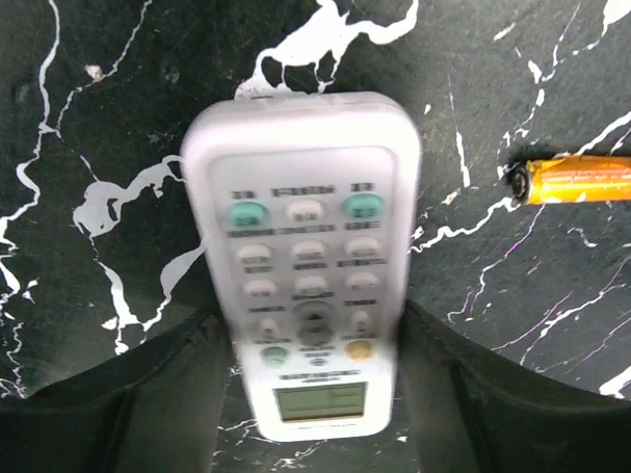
Along the viewing direction, how far away is the orange battery (inches)? Round it. Answer in JSON.
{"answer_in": 4}
The remote control: how wide (inches)? Round it. Answer in JSON.
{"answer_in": 2}
From the camera, how far is the remote control (inches)? Round it. Answer in JSON.
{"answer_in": 4}
